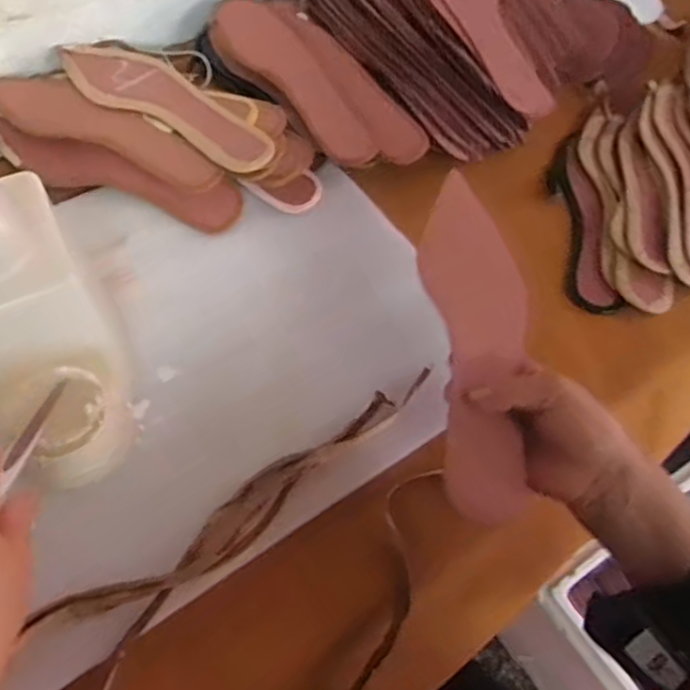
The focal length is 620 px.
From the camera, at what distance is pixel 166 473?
48.4cm

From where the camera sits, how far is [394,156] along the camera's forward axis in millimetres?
582

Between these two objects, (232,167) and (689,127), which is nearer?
(232,167)

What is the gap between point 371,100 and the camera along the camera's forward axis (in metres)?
0.605

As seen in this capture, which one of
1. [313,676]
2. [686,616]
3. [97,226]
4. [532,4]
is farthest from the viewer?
[532,4]

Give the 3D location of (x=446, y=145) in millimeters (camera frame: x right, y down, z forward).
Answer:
(100, -195, 604)

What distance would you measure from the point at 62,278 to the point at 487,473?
0.302 meters

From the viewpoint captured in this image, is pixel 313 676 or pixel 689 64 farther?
pixel 689 64

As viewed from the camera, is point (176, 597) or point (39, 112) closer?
point (176, 597)

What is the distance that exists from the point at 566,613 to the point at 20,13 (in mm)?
912

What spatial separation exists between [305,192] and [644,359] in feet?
1.119

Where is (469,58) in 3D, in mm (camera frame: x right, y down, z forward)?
(124, -284, 613)

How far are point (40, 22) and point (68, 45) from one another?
30mm

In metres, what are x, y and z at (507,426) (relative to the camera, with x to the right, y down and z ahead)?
(0.104, 0.052, 0.396)

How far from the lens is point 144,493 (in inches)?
18.69

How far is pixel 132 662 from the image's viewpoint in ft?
1.255

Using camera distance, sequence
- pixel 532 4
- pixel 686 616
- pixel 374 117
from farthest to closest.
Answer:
pixel 532 4
pixel 374 117
pixel 686 616

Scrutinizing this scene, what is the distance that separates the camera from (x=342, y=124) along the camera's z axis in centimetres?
59.7

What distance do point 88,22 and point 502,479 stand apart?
23.16 inches

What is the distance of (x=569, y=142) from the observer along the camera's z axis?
2.132ft

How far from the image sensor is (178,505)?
485 mm

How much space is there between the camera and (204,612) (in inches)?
15.60

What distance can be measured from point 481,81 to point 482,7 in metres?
0.092
